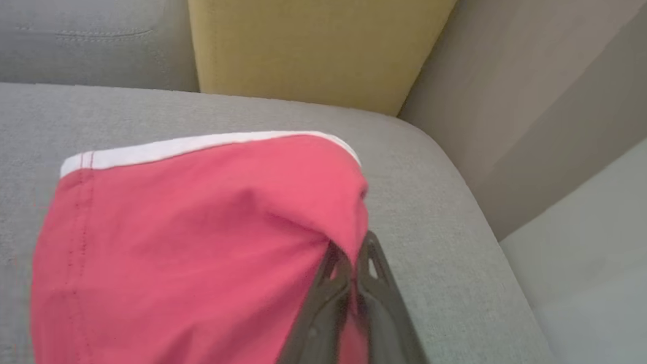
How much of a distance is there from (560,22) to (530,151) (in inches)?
5.16

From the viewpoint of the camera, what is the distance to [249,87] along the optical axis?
0.411 meters

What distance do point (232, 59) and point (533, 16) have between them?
344 mm

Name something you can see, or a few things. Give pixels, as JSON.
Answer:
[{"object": "folded red garment", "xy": [191, 246]}]

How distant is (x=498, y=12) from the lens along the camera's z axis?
14.26 inches

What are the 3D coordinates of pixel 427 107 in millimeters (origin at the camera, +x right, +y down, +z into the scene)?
(165, -117, 480)

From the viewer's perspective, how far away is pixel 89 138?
0.247 metres

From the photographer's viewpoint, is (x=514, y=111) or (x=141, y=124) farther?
(x=514, y=111)

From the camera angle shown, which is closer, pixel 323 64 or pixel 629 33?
pixel 629 33

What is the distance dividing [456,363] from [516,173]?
0.254m

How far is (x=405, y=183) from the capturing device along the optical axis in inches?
11.91

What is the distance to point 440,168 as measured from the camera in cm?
34.8

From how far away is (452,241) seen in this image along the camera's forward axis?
267mm

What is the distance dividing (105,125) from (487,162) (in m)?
0.407

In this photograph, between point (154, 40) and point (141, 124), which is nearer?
point (141, 124)

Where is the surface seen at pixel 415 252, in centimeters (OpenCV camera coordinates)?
(7.7, 5.9, 24.4)

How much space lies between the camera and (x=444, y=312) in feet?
0.703

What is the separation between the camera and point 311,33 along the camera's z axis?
359 millimetres
